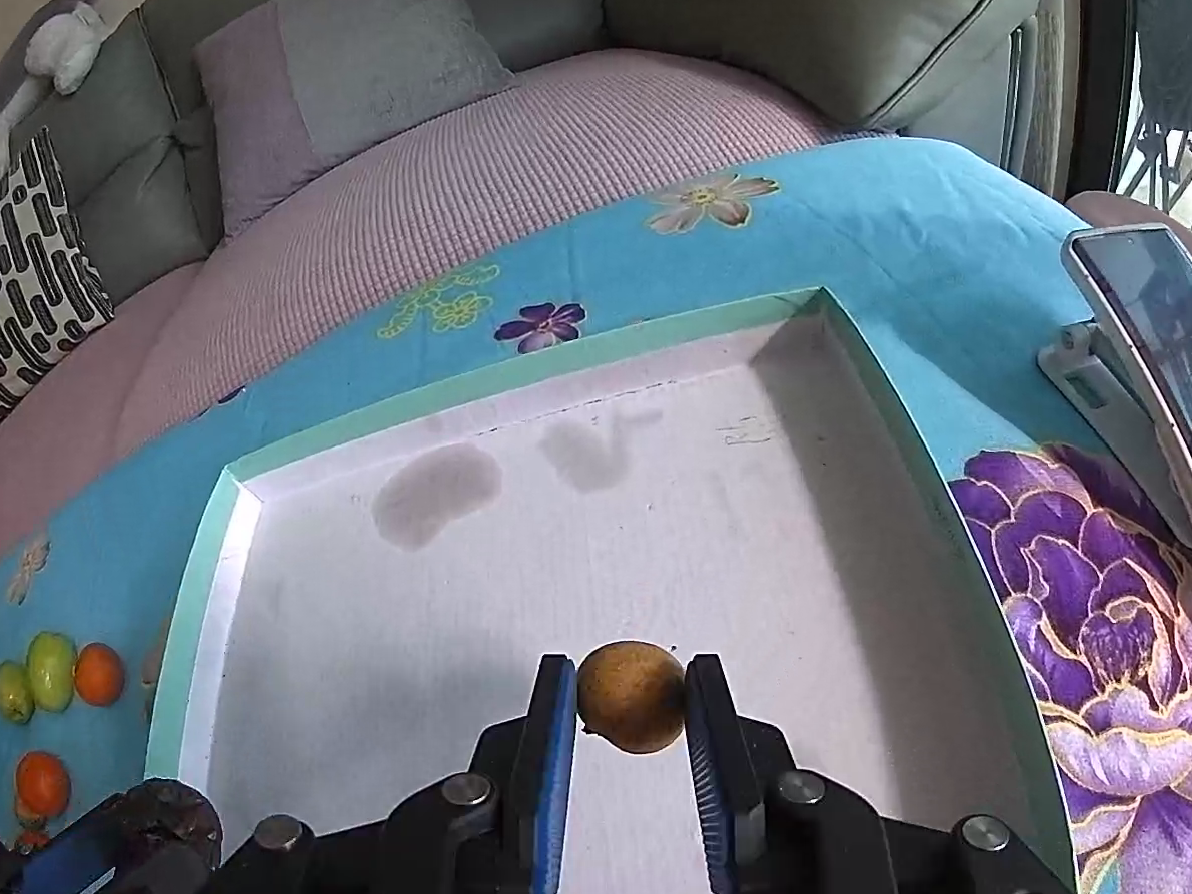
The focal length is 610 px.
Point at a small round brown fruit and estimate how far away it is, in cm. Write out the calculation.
Pixel: (628, 687)
Edges: (631, 640), (631, 752)
Size in the image = 752 - 640 = 112 px
Physical size ≈ 2.4 cm
Depth = focal length × physical size / size in the image = 610 × 2.4 / 112 = 13.1 cm
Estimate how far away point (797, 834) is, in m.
0.072
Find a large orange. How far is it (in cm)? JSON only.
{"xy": [105, 683], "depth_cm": 23.2}
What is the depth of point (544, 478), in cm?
23.7
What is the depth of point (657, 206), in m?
0.339
